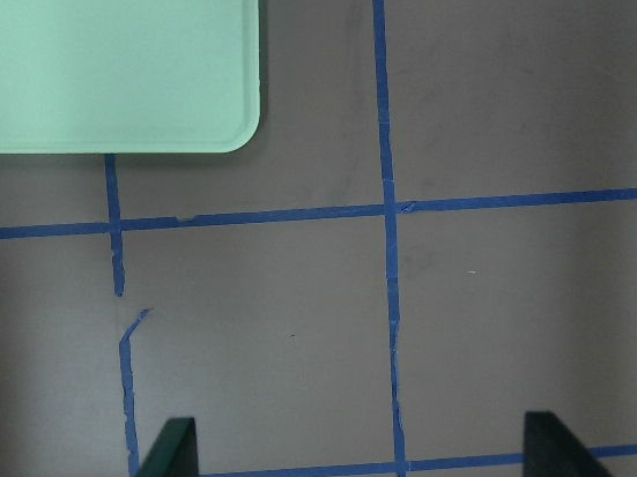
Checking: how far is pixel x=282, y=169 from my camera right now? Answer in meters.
0.474
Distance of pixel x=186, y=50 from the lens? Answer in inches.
18.2
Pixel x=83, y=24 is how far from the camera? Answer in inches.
18.0
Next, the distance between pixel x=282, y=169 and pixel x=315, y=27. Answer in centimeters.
12.6
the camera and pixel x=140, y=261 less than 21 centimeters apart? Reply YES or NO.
NO
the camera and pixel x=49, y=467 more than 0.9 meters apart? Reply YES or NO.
NO
